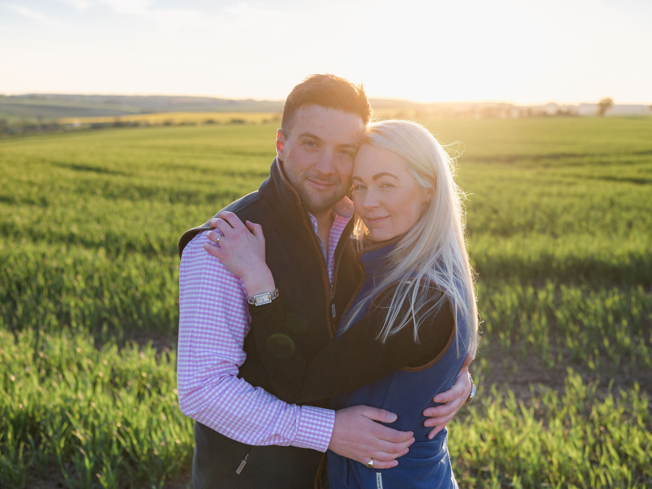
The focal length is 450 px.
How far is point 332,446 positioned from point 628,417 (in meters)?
3.49

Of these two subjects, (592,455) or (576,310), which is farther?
(576,310)

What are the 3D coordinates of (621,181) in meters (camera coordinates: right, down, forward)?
(11.35, -2.40, 16.90)

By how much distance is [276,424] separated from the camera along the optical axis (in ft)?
5.24

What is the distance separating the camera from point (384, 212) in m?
1.81

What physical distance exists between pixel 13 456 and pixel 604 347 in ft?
17.9

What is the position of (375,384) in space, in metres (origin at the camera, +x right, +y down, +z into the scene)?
(0.19, 0.52, 1.67)

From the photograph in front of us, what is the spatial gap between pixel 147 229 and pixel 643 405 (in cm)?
807

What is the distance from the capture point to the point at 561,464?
288cm

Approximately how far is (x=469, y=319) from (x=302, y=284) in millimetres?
654

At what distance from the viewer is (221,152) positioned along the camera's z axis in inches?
1215

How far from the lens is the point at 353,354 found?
5.04 ft

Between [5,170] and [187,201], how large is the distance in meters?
11.1

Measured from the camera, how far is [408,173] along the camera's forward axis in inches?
69.7

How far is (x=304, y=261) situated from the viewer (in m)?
1.77

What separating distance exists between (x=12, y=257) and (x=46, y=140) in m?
51.4

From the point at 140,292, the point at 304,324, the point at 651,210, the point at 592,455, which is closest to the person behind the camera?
the point at 304,324

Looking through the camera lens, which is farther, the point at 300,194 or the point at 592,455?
the point at 592,455

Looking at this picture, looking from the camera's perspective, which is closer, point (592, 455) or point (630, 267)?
point (592, 455)

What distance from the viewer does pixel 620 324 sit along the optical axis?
5.32 metres

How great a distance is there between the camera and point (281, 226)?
5.84ft

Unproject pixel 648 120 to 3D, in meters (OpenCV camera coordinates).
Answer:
(42.98, -16.48, 58.60)

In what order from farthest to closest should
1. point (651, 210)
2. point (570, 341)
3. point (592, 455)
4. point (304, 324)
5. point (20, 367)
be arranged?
point (651, 210) → point (570, 341) → point (20, 367) → point (592, 455) → point (304, 324)
